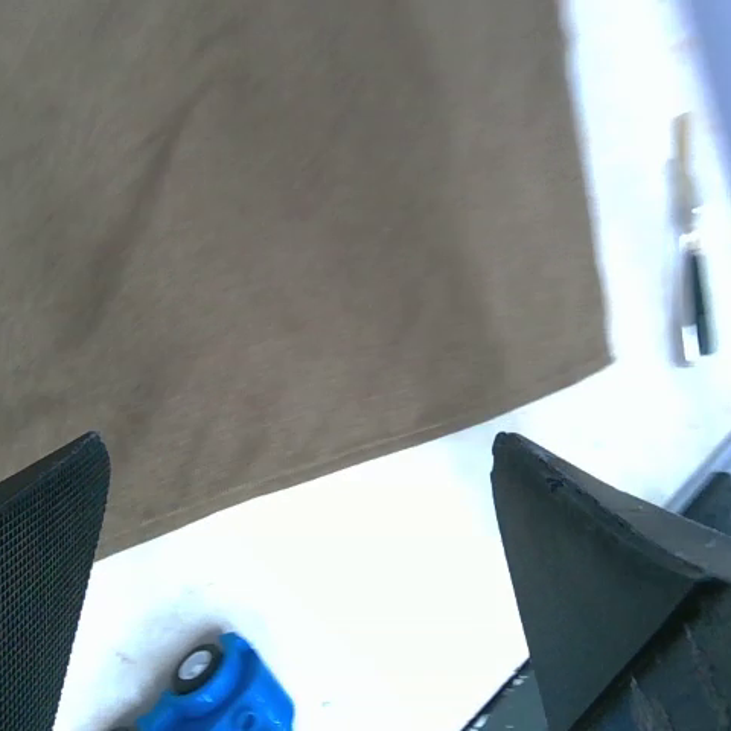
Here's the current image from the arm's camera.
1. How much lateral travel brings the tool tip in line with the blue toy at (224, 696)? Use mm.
left: 32 mm
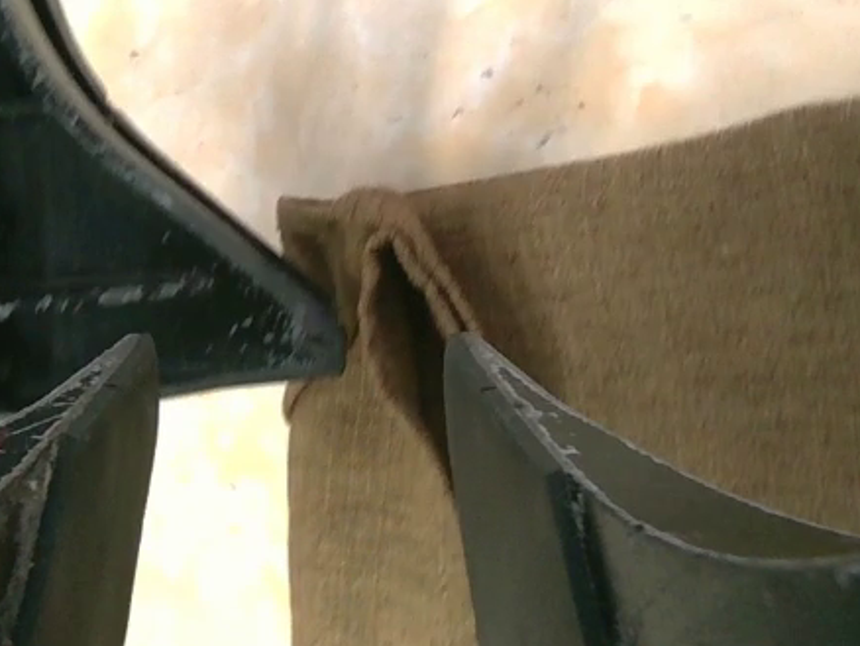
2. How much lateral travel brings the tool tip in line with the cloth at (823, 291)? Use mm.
right: 96 mm
